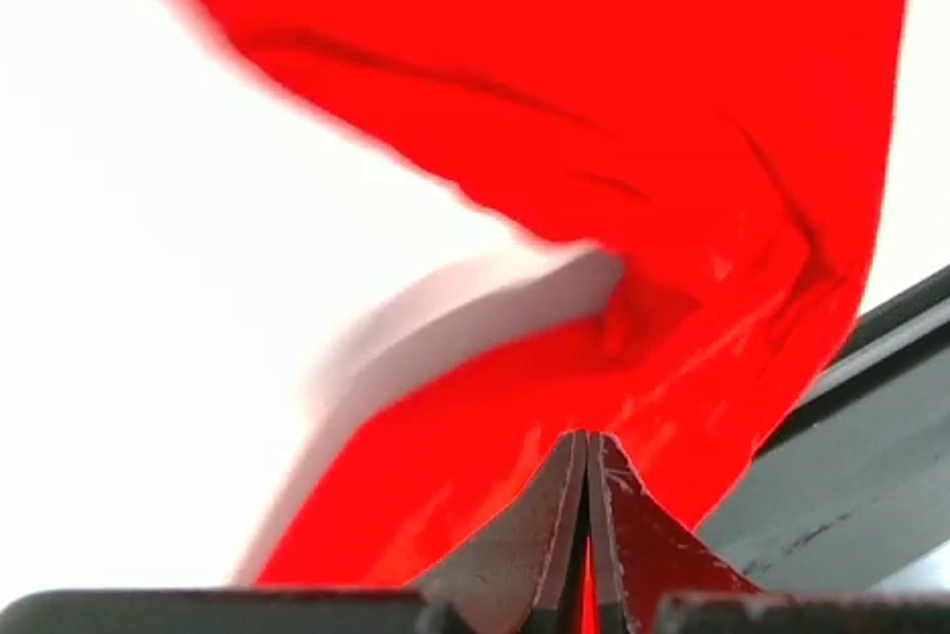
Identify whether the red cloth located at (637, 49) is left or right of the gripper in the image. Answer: That's right.
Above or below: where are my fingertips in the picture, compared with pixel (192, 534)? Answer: The fingertips appear above pixel (192, 534) in the picture.
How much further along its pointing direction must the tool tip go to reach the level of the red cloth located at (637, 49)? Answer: Estimated 0.096 metres.
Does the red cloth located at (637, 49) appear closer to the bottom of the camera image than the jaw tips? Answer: No.
